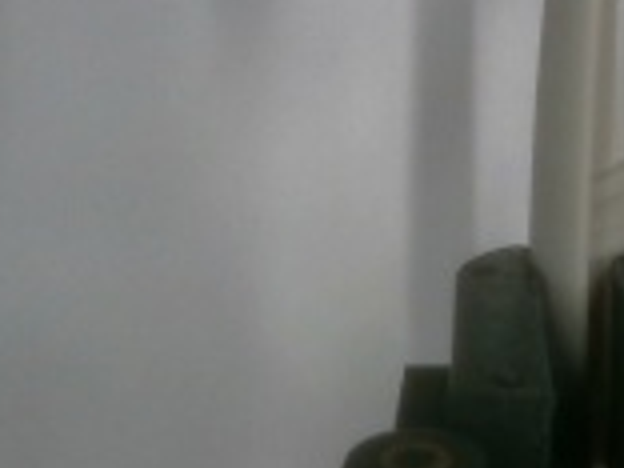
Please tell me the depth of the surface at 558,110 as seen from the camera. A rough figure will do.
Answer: 9cm.
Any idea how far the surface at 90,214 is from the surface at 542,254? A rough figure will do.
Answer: 7cm.
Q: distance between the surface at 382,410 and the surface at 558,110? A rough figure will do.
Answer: 6cm.
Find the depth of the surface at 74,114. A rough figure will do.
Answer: 14cm.
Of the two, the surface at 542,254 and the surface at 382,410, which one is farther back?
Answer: The surface at 382,410.
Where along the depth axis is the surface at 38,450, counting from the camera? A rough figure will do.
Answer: 14cm.
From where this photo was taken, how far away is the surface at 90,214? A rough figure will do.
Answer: 14cm.
